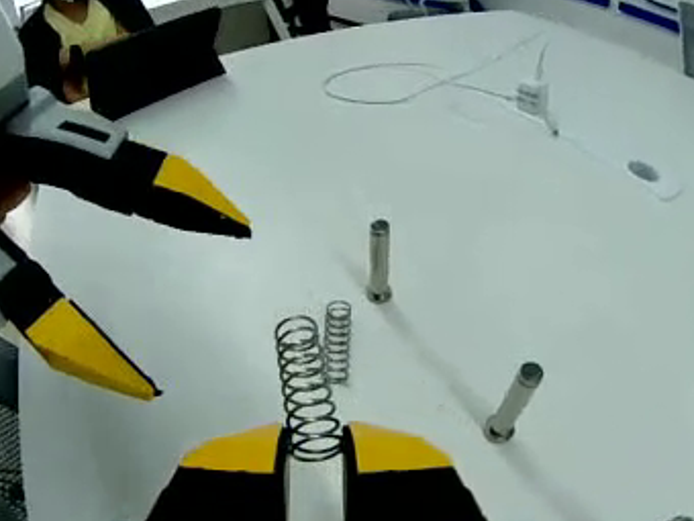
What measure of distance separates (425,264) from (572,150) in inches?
10.09

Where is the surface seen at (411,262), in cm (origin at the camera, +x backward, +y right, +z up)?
(-30.5, 4.6, -0.2)

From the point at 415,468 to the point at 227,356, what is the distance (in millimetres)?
189

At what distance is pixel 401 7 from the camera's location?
3.16 m

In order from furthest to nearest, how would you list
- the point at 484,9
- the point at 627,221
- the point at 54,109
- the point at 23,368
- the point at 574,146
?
the point at 484,9 → the point at 574,146 → the point at 627,221 → the point at 23,368 → the point at 54,109

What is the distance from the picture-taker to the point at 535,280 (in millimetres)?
284

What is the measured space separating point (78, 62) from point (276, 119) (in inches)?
31.91

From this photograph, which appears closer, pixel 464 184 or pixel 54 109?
pixel 54 109

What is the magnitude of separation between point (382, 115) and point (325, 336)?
0.32 metres

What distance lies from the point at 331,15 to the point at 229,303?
4.78m

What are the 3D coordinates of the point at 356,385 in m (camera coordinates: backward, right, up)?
(-0.236, 0.006, -0.070)

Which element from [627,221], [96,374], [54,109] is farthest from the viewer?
[627,221]

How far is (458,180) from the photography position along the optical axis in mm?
380

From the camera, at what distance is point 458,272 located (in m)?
0.30

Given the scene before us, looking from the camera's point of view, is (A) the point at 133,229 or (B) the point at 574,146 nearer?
(A) the point at 133,229

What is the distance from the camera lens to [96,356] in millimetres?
121

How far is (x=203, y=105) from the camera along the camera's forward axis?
558 millimetres

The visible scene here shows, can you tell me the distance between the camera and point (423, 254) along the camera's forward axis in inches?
12.21

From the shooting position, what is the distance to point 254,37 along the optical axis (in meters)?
2.95

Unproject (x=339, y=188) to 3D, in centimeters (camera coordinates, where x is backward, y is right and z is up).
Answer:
(-37.9, -0.6, 6.4)

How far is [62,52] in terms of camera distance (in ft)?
2.85

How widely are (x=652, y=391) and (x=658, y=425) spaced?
2.5 centimetres
